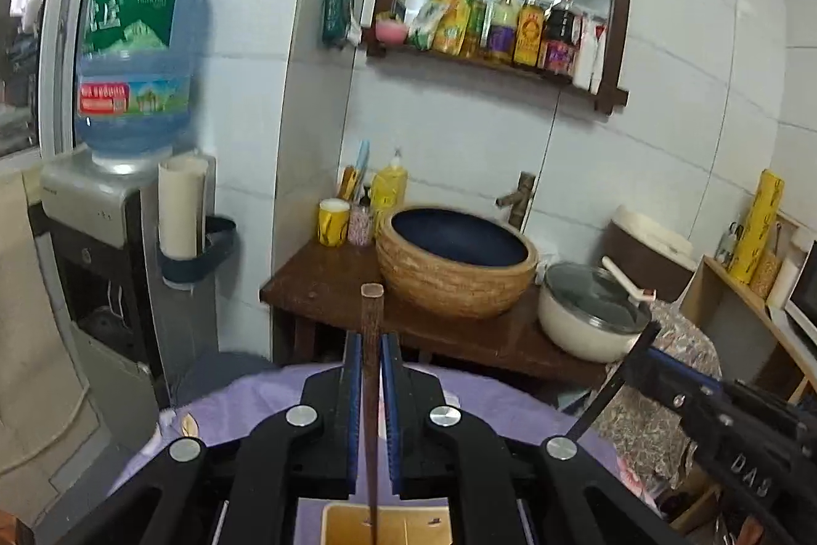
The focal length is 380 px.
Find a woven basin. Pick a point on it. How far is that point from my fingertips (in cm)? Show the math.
Where the fingertips would meet: pixel (368, 343), depth ≈ 13.1 cm
Woven basin: pixel (477, 269), depth ≈ 71.6 cm
Forward = object depth - fingertip depth = 71.6 - 13.1 = 58.5 cm
Right of the fingertips ≈ 21.1 cm
Down from the fingertips ≈ 1.4 cm
Total distance = √(forward² + right² + down²) = √(58.5² + 21.1² + 1.4²) = 62.2 cm
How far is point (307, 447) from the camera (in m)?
0.072
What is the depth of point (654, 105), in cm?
83.0
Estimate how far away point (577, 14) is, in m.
0.731
